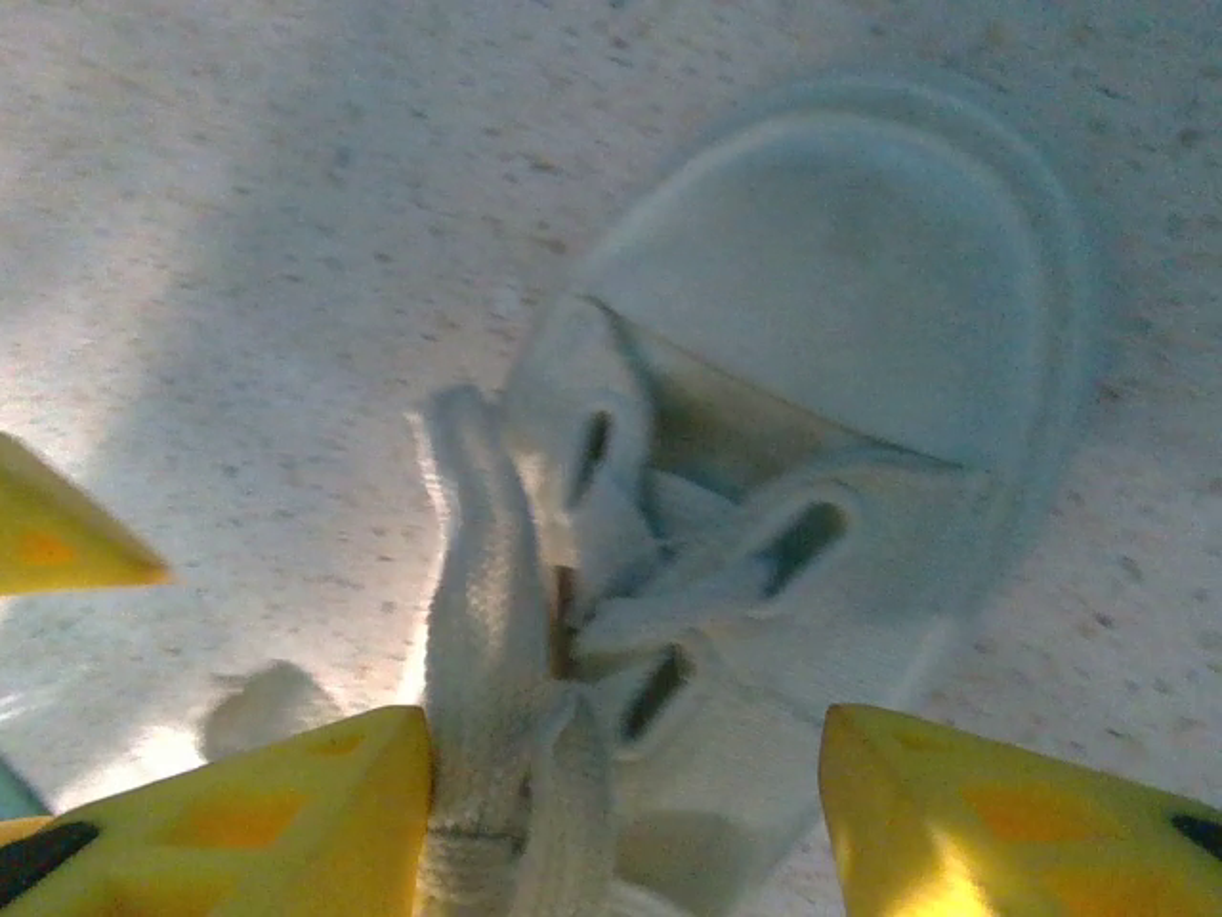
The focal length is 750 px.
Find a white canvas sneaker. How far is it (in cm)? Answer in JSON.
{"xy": [766, 459], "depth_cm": 11.0}
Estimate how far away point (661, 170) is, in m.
0.163
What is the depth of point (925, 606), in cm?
11.0
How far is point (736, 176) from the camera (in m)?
0.106
